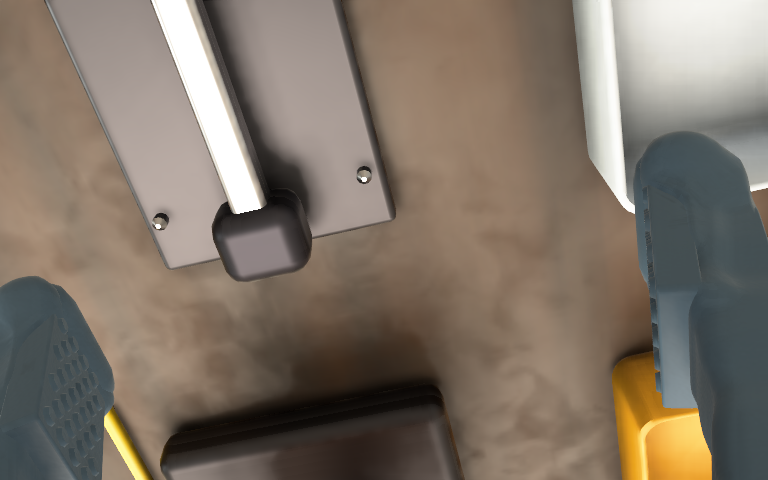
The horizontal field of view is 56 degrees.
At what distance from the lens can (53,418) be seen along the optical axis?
0.105m

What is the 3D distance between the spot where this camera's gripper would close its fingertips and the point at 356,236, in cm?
17.6

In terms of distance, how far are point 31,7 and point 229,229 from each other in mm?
106

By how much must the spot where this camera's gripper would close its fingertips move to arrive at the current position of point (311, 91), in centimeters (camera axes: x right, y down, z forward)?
(-2.2, -6.0, 13.4)

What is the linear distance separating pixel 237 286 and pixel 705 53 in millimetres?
212

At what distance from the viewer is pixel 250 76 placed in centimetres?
26.6

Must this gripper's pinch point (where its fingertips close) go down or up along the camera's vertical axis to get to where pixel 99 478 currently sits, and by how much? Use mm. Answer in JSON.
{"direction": "down", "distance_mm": 33}

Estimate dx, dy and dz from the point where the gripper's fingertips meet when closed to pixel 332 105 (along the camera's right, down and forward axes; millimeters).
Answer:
(-14, -56, 137)

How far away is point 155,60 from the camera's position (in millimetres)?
262

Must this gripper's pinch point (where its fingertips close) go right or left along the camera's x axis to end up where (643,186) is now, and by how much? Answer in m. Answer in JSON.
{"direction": "right", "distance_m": 0.047}

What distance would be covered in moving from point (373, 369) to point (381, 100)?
13.3 centimetres

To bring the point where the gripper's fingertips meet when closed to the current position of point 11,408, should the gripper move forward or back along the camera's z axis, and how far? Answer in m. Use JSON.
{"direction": "back", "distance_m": 0.031}

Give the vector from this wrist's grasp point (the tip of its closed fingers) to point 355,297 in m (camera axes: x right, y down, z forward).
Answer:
(-0.008, 0.020, 0.192)

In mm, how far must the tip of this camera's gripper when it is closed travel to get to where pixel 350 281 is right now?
188

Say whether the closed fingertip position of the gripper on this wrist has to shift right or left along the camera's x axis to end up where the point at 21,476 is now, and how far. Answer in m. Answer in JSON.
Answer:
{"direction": "left", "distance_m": 0.044}

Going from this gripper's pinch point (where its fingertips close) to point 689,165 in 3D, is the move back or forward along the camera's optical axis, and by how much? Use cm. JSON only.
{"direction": "back", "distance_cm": 2.3}

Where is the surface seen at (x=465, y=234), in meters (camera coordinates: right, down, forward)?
(0.035, -0.002, 0.313)

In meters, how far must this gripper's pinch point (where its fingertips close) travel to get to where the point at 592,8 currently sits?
0.147

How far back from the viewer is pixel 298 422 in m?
0.344

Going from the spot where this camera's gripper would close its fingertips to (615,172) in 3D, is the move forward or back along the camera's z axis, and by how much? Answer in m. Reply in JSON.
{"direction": "forward", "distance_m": 0.117}
